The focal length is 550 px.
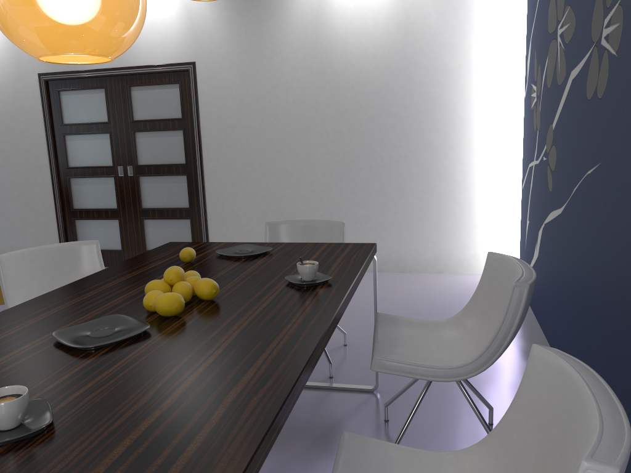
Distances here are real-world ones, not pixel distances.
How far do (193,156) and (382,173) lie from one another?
1.90 meters

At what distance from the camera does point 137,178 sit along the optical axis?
5647mm

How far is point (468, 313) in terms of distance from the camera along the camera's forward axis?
2367 mm

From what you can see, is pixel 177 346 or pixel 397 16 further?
pixel 397 16

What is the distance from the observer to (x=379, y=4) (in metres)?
4.79

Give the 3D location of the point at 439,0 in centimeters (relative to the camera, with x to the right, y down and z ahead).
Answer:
(106, -203, 468)

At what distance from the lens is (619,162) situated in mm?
2039

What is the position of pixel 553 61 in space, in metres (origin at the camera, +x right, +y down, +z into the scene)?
(1.42, -1.04, 3.25)

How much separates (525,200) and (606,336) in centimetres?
227

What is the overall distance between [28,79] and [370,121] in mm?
3604

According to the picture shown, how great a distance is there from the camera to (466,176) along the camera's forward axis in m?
4.90

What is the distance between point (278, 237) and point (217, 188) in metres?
2.22

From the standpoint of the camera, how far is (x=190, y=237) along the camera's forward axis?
18.6ft

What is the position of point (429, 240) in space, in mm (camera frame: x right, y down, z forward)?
(1058, 37, 5086)

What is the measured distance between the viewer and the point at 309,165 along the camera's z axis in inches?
205

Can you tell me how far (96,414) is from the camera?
1110 millimetres

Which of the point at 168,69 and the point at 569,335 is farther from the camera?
the point at 168,69

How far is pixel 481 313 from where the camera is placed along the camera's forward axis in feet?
7.51

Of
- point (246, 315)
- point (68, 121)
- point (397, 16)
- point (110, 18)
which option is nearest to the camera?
point (110, 18)

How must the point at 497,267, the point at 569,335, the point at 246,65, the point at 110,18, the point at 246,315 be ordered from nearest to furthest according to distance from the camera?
the point at 110,18, the point at 246,315, the point at 497,267, the point at 569,335, the point at 246,65

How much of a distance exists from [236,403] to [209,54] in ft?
15.3

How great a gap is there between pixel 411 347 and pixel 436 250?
2.98 meters
